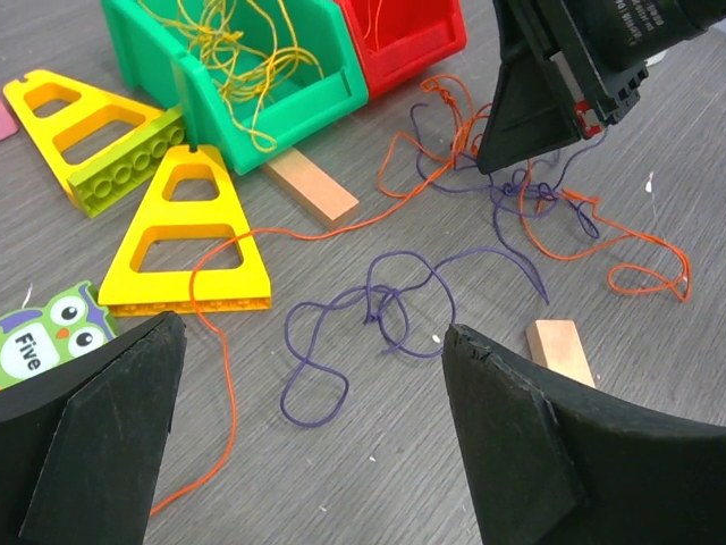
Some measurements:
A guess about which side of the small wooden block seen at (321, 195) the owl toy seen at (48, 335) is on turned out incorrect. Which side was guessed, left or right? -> right
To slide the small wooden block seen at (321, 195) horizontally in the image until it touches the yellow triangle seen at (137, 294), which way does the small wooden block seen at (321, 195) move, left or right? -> left
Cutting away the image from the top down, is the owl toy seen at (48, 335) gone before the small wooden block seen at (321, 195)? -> no
